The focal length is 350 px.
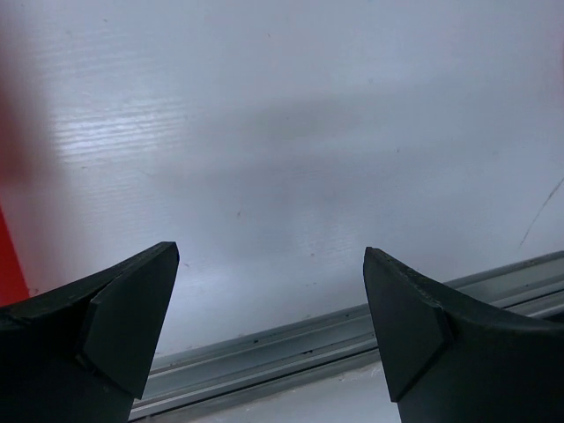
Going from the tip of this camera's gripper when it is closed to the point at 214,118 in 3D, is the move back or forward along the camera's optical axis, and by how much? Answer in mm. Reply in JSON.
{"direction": "forward", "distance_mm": 108}

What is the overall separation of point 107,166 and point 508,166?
35.0 cm

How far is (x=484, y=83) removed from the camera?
0.301 m

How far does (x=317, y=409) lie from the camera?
332 millimetres

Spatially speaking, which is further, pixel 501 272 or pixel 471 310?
pixel 501 272

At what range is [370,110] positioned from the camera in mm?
283

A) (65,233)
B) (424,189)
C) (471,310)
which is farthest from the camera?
(424,189)

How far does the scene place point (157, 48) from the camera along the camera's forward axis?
239mm

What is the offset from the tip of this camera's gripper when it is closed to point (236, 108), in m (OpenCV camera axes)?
(-0.028, -0.096, 0.110)

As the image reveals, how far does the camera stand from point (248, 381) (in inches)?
12.73

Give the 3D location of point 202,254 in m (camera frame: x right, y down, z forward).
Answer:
(-0.064, 0.032, 0.278)

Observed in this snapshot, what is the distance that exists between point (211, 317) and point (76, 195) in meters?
0.141

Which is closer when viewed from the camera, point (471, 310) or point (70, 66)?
point (471, 310)

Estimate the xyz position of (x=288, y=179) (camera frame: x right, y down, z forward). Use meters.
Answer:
(0.005, -0.029, 0.281)

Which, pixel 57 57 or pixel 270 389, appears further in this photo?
pixel 270 389

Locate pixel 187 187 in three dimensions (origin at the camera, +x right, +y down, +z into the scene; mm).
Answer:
(-72, -21, 264)

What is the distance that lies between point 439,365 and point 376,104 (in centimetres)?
24.5

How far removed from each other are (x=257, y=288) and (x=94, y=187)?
14.9 centimetres

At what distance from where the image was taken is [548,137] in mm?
329

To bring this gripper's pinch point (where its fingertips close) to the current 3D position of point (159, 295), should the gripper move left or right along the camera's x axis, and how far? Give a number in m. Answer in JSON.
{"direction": "left", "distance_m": 0.041}

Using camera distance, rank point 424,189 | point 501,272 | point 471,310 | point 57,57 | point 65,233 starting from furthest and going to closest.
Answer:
1. point 501,272
2. point 424,189
3. point 65,233
4. point 57,57
5. point 471,310

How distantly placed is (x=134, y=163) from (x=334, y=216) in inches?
6.45

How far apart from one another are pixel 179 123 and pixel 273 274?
5.61 inches

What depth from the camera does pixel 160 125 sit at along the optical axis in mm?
250

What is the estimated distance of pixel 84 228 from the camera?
25.4 centimetres

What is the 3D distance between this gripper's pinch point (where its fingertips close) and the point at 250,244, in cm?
13.8

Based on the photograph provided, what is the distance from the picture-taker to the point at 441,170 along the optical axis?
311mm
